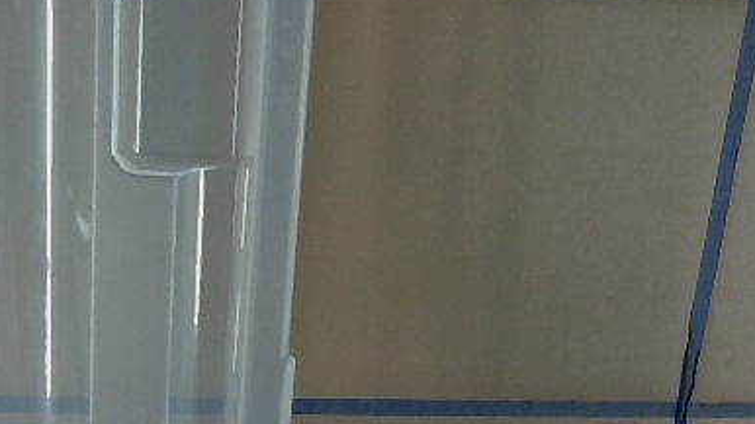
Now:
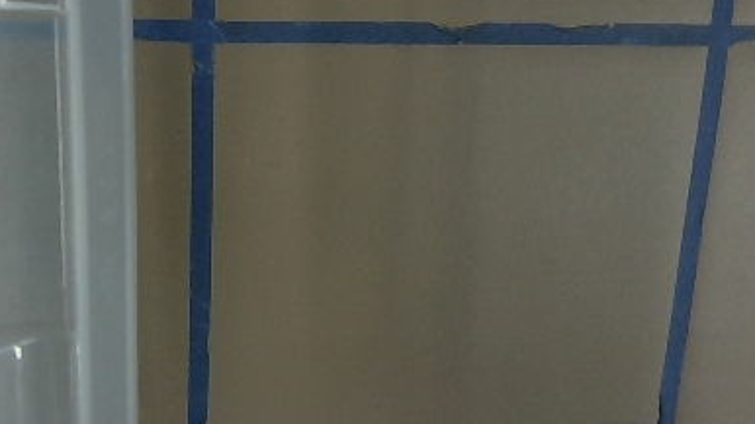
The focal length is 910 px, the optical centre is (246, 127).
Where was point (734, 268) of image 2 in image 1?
out of view
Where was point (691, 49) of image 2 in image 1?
[733, 0]
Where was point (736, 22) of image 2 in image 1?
out of view
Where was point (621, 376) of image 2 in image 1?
[655, 301]
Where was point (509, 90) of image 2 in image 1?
[568, 30]
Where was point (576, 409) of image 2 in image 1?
[613, 330]
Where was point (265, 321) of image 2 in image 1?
[335, 234]
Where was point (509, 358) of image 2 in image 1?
[555, 279]
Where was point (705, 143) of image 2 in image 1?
[741, 87]
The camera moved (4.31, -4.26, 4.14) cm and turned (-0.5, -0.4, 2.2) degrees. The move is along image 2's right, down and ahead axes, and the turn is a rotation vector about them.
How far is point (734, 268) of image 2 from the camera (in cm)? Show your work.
Same point in image 1: out of view, so can't triangulate
Estimated depth: about 45.1 cm
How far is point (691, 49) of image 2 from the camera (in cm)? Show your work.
Same point in image 1: (733, 0)
Lens distortion: small
With the camera's turn undone = (733, 0) rotated by (0.5, 0.4, -2.2) degrees = (736, -27)
Disparity in y = -27 - 49 = -76 px
Pixels from centre = -27 - 127 = -154 px
Depth = (focal length * move down - pixels from centre * move ahead) / disparity = (910 * (-4.26) - (-154) * 4.14) / (-76) = (-3876.6 - (-637.56)) / (-76) = -3239.04 / (-76) = 42.6 cm
